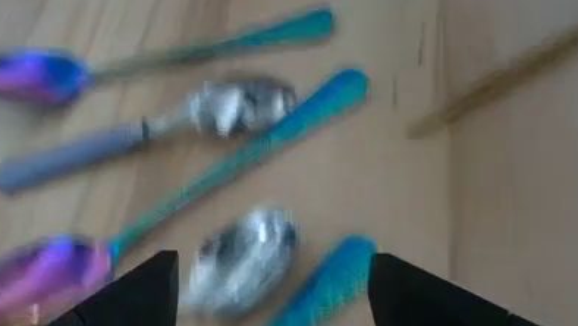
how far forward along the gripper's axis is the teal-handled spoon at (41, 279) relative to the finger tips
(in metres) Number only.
0.072

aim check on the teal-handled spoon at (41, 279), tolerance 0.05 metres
nope

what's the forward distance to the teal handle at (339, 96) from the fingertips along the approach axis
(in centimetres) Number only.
12.2

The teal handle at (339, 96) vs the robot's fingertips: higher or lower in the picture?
higher

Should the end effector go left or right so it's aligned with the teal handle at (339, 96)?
right

